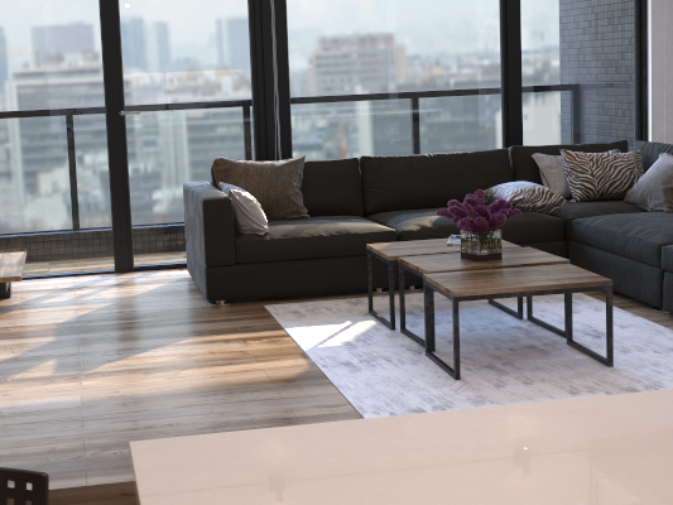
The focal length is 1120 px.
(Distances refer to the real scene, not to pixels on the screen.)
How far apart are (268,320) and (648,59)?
360cm

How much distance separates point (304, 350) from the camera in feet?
16.2

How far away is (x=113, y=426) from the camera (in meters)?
3.98

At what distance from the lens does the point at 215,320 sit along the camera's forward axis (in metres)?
5.62

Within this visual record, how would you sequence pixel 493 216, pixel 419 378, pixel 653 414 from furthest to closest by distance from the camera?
1. pixel 493 216
2. pixel 419 378
3. pixel 653 414

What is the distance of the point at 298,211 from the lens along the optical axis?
647cm

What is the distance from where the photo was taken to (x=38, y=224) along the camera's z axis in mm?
6891

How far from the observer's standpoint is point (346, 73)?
724 cm

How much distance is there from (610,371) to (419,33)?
11.3ft

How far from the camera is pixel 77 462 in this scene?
361 cm

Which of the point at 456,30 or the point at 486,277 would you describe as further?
the point at 456,30

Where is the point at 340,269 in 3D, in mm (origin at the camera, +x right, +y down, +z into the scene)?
(18, 90, 6058)

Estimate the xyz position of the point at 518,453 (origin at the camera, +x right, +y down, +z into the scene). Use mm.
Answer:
(243, 270, 1542)

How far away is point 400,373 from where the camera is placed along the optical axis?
14.9 ft

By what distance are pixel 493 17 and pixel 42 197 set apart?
3159 mm

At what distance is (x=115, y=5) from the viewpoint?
680cm

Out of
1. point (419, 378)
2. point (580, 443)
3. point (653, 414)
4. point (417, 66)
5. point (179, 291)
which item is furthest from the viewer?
point (417, 66)

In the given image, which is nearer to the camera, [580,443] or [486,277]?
[580,443]

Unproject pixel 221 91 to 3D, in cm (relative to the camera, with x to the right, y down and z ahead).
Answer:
(-73, -102, 706)

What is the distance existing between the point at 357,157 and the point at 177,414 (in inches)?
139

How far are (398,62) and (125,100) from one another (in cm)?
179

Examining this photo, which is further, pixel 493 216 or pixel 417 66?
pixel 417 66

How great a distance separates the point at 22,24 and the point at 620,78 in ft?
13.1
